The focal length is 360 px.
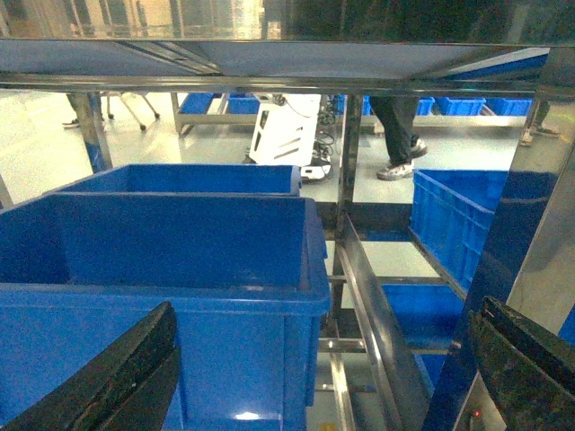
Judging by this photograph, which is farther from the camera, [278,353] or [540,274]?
[278,353]

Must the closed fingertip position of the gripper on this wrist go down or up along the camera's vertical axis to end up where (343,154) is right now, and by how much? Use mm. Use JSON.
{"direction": "up", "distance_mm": 203}

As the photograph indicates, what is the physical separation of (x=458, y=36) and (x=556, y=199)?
98 millimetres

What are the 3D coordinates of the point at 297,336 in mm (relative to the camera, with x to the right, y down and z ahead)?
(1, 99, 322)

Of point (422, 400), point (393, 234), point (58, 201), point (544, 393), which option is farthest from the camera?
point (393, 234)

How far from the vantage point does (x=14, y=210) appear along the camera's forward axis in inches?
21.53

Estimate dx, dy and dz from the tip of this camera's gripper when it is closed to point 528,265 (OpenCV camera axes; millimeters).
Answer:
(117, -1, 96)

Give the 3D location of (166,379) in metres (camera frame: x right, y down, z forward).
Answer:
(-0.034, 0.040, 0.094)

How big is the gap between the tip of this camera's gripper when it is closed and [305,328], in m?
0.227

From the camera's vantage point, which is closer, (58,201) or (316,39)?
(316,39)

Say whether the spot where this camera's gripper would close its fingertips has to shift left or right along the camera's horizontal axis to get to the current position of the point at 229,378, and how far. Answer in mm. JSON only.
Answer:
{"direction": "left", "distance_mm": 74}

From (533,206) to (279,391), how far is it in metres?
0.277

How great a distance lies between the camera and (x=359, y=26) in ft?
0.438

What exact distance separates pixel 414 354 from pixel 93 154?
2.918ft

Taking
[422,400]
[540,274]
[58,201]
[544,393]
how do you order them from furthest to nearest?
[58,201] > [422,400] > [540,274] > [544,393]

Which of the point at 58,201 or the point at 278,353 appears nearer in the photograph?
the point at 278,353

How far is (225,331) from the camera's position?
1.072ft

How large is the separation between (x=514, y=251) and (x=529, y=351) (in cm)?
14.0

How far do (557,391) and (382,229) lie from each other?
3.179 ft

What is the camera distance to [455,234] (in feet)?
2.281

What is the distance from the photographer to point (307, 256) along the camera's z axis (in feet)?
1.302

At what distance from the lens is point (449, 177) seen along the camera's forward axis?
96.6 cm

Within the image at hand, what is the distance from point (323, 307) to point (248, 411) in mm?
159

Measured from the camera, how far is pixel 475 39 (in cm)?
13.3

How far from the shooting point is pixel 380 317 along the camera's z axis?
0.562m

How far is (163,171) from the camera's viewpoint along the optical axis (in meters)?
0.946

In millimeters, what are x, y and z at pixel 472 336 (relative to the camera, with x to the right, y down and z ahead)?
(51, 32, 105)
